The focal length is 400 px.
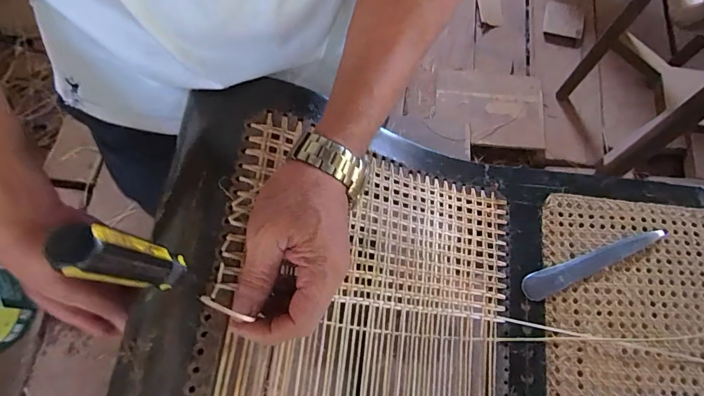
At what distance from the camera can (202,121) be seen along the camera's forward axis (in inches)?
14.92

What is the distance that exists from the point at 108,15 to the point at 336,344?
316 mm

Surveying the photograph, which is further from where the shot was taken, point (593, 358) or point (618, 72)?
point (618, 72)

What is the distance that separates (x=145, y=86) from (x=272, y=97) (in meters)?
0.14

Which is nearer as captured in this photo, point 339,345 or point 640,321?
point 339,345

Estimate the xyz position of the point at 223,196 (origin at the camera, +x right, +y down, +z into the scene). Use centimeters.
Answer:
(-10.4, 0.0, 34.2)

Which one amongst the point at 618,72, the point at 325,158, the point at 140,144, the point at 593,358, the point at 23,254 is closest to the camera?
the point at 325,158

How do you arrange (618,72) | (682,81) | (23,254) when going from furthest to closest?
(618,72), (682,81), (23,254)

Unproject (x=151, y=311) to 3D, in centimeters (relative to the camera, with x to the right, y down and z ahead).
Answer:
(-15.3, 8.8, 32.0)

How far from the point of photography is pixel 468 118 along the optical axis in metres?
1.38

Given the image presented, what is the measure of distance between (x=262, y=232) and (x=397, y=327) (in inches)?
7.02

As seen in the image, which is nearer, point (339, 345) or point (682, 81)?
point (339, 345)

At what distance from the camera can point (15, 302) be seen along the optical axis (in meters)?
1.06

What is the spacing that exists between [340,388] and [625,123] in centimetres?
141.1

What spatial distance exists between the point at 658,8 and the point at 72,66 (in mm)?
2104

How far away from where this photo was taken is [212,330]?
0.31 m

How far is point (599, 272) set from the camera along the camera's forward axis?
16.90 inches

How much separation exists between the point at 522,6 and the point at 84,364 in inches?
76.99

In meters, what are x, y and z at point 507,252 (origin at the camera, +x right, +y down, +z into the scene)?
(0.182, 0.064, 0.445)

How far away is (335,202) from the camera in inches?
11.53

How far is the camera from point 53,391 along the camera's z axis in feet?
3.56

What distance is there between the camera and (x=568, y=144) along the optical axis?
1.34 m

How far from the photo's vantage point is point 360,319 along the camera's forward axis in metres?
0.36
